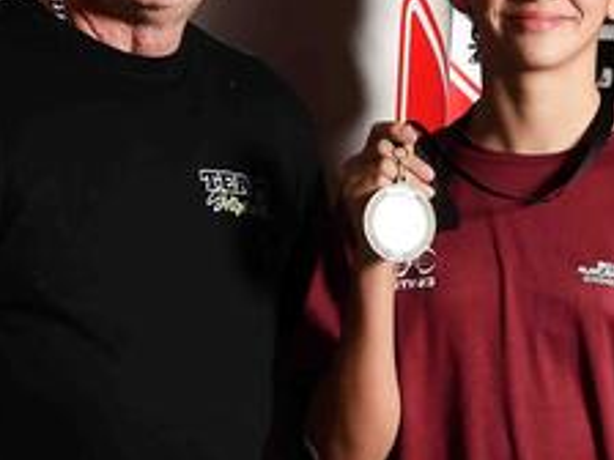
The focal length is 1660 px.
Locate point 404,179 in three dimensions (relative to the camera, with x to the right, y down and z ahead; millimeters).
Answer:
(95, -50, 1644)

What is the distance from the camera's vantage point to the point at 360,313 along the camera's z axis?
1723 millimetres

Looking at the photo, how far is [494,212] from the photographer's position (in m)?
1.80

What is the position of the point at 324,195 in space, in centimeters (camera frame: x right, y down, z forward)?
(2, -4, 199)

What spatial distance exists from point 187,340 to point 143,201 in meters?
0.15

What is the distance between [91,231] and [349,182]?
27 centimetres

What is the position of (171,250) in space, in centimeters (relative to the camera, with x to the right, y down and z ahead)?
(-14, 2, 178)

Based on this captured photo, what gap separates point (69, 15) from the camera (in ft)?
6.23

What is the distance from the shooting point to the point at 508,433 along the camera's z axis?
70.1 inches

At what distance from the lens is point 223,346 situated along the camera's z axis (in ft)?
5.95

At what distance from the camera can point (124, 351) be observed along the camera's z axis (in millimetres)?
1753

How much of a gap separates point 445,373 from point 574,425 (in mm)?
150

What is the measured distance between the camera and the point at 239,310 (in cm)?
182

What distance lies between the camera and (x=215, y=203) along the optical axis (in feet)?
5.94

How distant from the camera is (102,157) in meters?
1.76

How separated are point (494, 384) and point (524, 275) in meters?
0.12

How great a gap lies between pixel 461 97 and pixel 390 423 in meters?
0.92

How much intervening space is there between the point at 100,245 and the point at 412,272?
328mm
